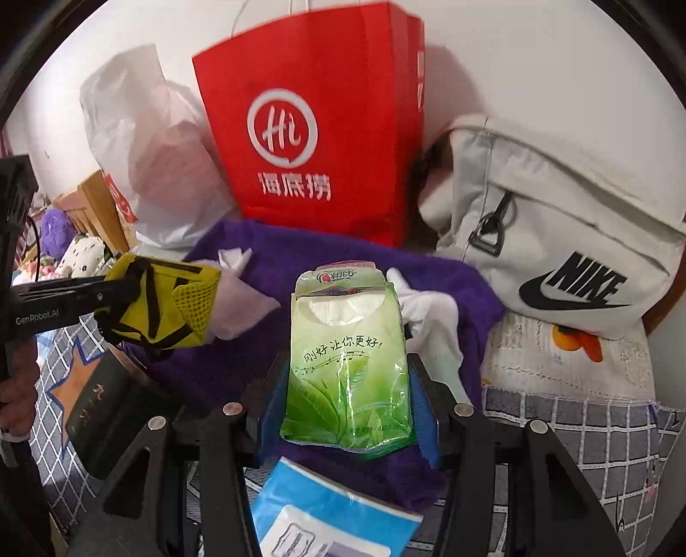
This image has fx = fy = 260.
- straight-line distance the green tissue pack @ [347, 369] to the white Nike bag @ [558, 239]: 208mm
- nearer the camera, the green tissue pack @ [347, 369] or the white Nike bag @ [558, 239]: The green tissue pack
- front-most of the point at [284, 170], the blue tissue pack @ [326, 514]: The blue tissue pack @ [326, 514]
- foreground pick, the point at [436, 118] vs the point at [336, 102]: The point at [336, 102]
